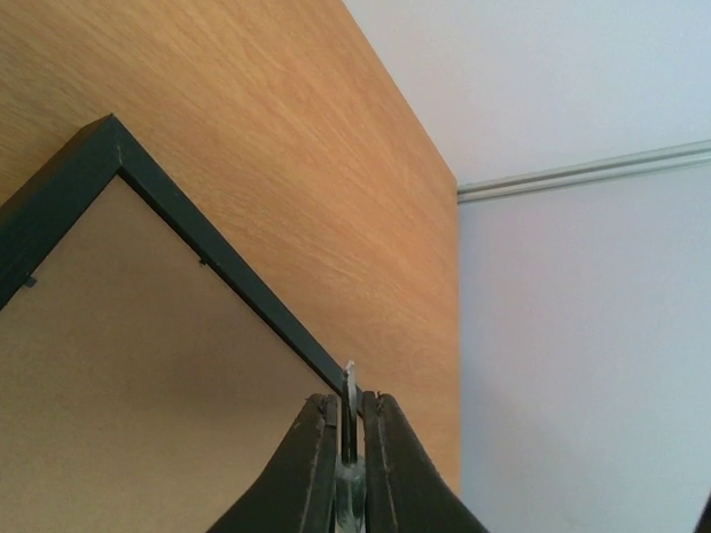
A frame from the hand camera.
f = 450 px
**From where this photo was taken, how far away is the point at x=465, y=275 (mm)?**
851

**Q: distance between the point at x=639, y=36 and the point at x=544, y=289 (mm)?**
397

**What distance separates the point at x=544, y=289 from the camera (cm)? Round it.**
77

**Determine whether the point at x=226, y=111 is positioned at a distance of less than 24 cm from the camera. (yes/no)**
no

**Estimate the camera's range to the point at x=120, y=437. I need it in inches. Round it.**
8

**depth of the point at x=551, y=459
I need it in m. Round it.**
0.68

